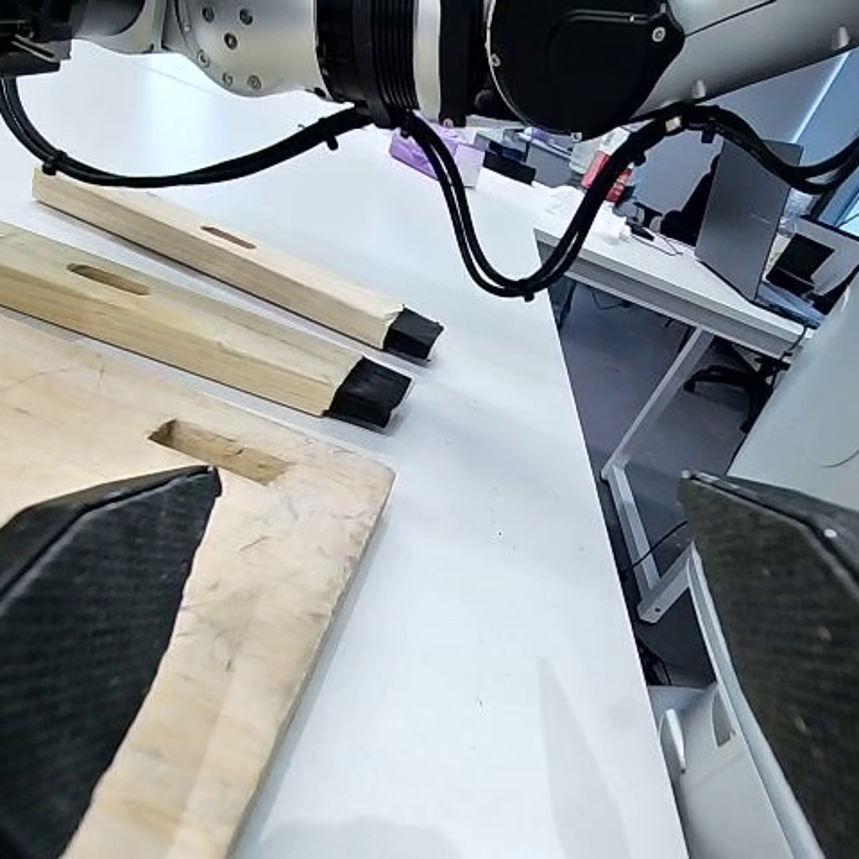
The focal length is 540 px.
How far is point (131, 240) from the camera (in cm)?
31.1
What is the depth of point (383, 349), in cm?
32.5
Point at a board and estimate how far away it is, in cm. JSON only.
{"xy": [213, 249], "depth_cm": 30.1}
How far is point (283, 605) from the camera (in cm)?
14.9
